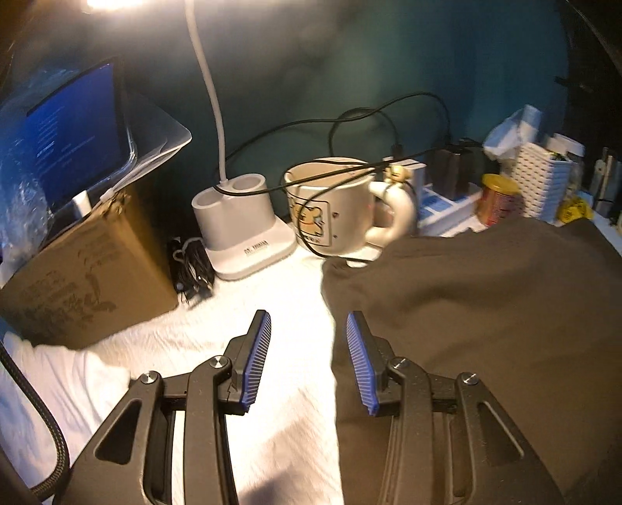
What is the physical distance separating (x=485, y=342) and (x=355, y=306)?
11.4cm

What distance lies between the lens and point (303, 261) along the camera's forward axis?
25.2cm

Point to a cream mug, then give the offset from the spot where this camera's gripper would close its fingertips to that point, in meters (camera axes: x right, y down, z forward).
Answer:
(331, 210), offset (0.020, -0.078, 0.090)

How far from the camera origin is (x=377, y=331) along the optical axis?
0.164 metres

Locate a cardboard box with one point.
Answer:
[89,272]

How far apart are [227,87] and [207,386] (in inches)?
9.98

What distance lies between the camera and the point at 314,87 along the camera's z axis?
210mm

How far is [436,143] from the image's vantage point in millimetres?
242

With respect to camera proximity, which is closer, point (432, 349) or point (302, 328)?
point (432, 349)

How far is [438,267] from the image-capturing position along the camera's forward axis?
17.9 centimetres

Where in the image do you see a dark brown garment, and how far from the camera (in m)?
(486,311), 0.162 m

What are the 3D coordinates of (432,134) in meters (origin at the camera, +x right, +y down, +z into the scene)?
(0.147, -0.146, 0.235)

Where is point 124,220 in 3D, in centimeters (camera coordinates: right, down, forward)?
(-14.9, -2.8, 14.7)

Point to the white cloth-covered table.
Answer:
[272,311]

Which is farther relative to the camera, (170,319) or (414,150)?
(414,150)

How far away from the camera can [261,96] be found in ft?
0.693

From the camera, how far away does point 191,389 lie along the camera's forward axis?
0.060 m

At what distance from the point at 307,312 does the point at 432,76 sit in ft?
0.943

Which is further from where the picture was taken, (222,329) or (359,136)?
(359,136)

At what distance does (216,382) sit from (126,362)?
7.17 inches

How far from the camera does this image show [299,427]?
0.127 meters
